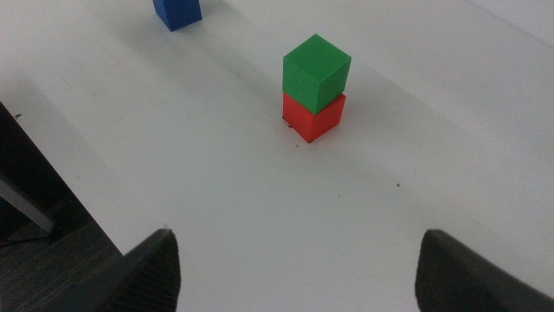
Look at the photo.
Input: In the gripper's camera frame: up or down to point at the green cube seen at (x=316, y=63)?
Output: up
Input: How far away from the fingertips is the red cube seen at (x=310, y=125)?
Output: 324 millimeters
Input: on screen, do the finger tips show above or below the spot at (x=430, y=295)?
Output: above
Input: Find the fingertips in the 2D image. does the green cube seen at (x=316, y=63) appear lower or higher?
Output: higher
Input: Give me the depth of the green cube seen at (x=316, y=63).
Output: 382 millimeters
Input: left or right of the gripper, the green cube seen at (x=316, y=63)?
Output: right
